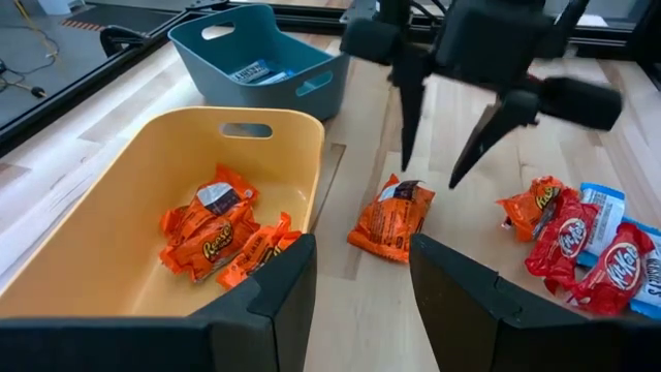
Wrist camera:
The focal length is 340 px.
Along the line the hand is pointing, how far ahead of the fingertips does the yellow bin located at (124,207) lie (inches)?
4.7 inches from the fingertips.
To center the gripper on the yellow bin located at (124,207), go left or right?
The yellow bin located at (124,207)? left.
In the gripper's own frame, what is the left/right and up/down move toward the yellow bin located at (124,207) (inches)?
Move 6.3 inches to the left and 1.5 inches down.
